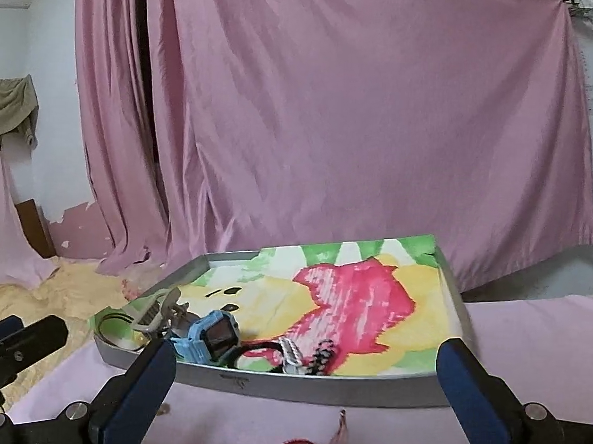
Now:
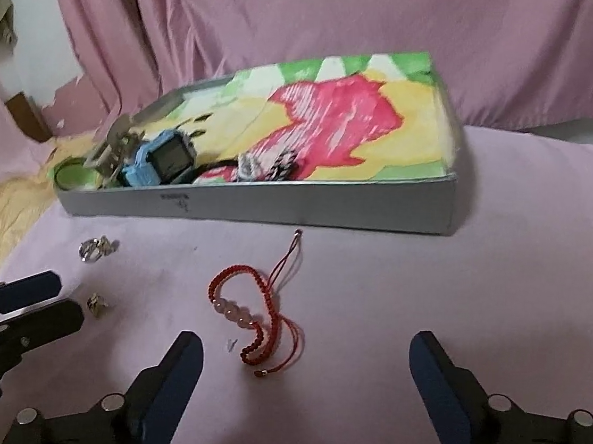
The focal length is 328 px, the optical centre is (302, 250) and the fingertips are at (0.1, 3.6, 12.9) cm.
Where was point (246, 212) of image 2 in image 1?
[297, 395]
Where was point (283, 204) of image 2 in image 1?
[332, 392]
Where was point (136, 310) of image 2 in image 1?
out of view
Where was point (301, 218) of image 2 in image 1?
[345, 401]
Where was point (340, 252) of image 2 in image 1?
[378, 426]
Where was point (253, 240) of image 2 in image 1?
[306, 418]
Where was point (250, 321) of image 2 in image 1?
out of view
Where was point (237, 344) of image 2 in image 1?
out of view
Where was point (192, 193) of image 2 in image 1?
[252, 377]
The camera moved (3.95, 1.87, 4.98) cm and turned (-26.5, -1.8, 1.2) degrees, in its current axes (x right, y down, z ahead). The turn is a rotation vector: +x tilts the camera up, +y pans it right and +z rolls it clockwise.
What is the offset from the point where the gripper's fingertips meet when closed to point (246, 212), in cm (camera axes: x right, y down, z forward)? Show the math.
Same point in image 1: (297, 395)
Lens distortion: small
Without the rotation = (297, 395) rotated by (26.5, 1.8, -1.2) degrees = (309, 235)
Disparity in x = 309 − 246 = 63 px
Pixels from centre = 309 − 302 = 7 px
Depth = (focal length × move right − pixels from centre × move ahead) / disparity = (328 × 3.95 − 7 × 4.98) / 63 = (1295.6 − 34.86) / 63 = 1260.74 / 63 = 20.0 cm
Right of the camera = (x − centre x) × depth / focal length = (246 − 302) × 20.0 / 328 = -3.4 cm
Down from the camera = (y − centre y) × depth / focal length = (212 − 250) × 20.0 / 328 = -2.3 cm
From the fingertips = (right, down, depth) − fingertips = (-3.4, -2.3, 20.0) − (0.1, 3.6, 12.9) = (-3.5, -5.9, 7.1) cm
Is that point where the fingertips would close? no
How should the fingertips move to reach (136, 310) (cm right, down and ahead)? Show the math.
Same point in image 1: out of view, so can't triangulate
Depth by eye ≈ 16.9 cm
Right of the camera ≈ -9.6 cm
Down from the camera ≈ 3.5 cm
From the fingertips = (right, down, depth) − fingertips = (-9.6, 3.5, 16.9) − (0.1, 3.6, 12.9) = (-9.7, -0.1, 4.0) cm
Is that point where the fingertips would close? no
